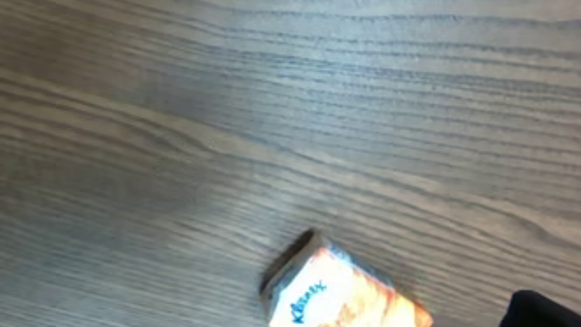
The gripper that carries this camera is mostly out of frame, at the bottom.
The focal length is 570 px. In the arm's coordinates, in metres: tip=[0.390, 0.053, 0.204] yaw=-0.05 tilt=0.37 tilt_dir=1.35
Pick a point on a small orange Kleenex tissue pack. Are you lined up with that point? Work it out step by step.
Small orange Kleenex tissue pack: pixel (350, 313)
Going straight down, the gripper lands at: (200, 142)
Offset right in the image: about 0.078 m
Offset up in the image: about -0.085 m
Image right, in the arm's axes = (cos(yaw), sin(yaw)) = (cos(-0.05), sin(-0.05)) = (0.999, -0.050)
Image up, in the arm's axes = (-sin(yaw), cos(yaw)) = (0.050, 0.999)
Move = offset right * image right + offset up * image up = 0.078 * (0.999, -0.050) + (-0.085) * (0.050, 0.999) = (0.074, -0.089) m
Target = tip + move = (0.390, 0.053) + (0.074, -0.089) = (0.464, -0.036) m
Length of the move = sqrt(0.074^2 + (-0.089)^2) = 0.116 m
Lined up (within 0.02 m)? 0.116 >= 0.02, so no
